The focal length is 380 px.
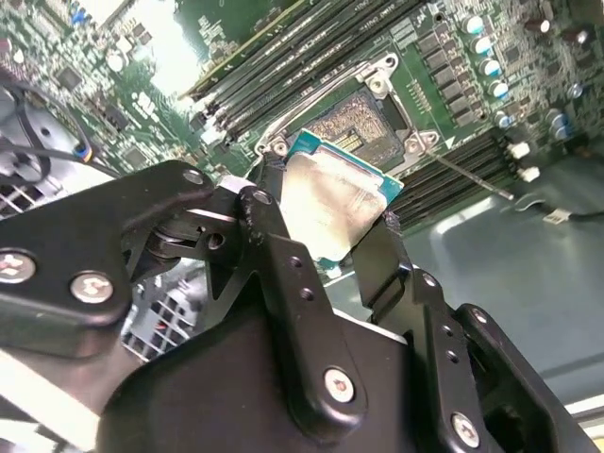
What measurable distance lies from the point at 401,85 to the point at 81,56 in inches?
7.38

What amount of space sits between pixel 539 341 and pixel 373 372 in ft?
0.480

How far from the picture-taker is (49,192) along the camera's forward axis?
28.1cm

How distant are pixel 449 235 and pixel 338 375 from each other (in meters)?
0.226

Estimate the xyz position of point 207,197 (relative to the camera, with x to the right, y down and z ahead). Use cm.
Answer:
(-2.6, -0.7, 10.3)

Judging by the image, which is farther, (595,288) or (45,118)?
(45,118)

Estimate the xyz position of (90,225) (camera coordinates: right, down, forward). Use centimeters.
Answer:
(-4.0, 0.0, 7.1)

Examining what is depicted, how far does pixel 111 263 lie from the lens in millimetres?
66

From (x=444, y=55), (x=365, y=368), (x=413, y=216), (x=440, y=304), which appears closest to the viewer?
(x=365, y=368)

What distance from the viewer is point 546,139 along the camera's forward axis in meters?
0.237

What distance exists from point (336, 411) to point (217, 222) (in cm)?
6.1

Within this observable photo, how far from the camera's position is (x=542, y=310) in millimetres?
189

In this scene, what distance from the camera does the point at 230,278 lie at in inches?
4.01

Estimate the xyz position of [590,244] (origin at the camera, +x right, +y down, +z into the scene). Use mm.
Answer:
(155, 11, 198)

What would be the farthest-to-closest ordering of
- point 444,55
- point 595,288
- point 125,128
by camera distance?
point 125,128, point 444,55, point 595,288

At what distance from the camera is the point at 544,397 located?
89 millimetres

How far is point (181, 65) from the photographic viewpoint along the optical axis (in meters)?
0.217

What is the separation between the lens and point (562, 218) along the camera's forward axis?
0.217m

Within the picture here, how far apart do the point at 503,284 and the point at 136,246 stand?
0.202 meters

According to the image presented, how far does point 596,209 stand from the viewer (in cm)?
20.6

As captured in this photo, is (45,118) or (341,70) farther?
(45,118)

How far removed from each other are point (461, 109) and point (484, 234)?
8.3cm

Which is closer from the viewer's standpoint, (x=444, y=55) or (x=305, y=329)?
(x=305, y=329)
